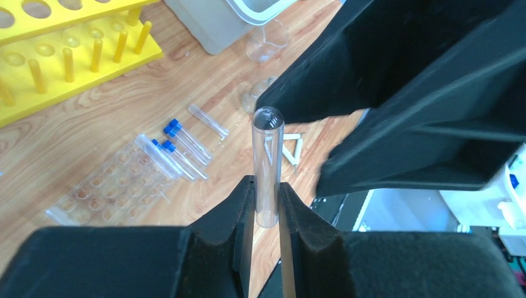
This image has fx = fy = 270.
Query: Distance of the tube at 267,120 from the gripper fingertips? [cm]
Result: 5.9
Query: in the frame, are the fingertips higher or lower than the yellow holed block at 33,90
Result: lower
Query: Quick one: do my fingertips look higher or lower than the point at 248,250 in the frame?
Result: higher
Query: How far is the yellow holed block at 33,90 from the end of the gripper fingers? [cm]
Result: 32.2
